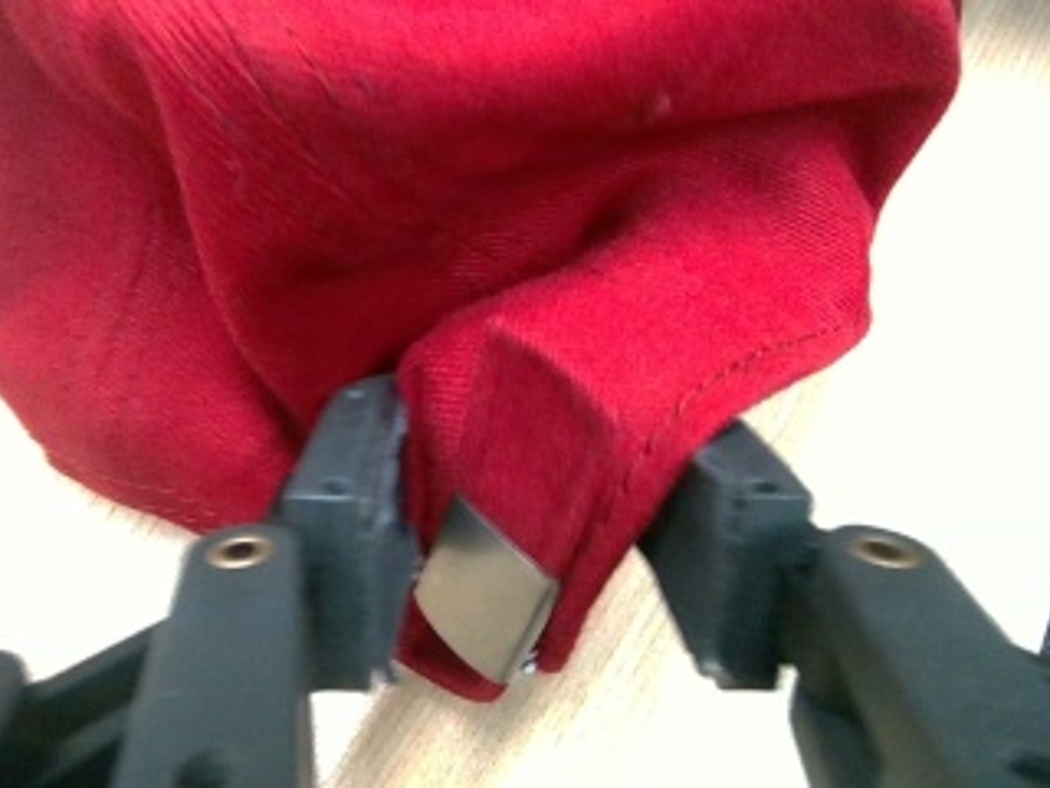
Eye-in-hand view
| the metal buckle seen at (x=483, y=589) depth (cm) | 8.6 |
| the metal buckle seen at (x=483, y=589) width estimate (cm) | 1.7 |
